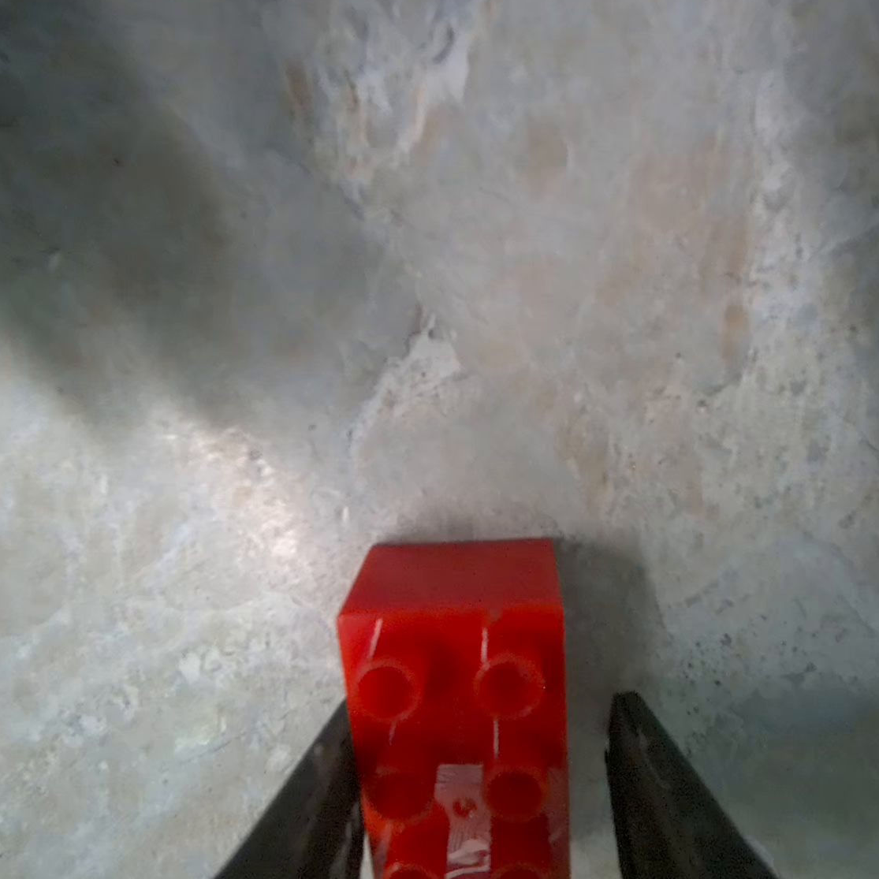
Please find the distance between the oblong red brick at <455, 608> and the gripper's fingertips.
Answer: Distance is 0.035 metres.
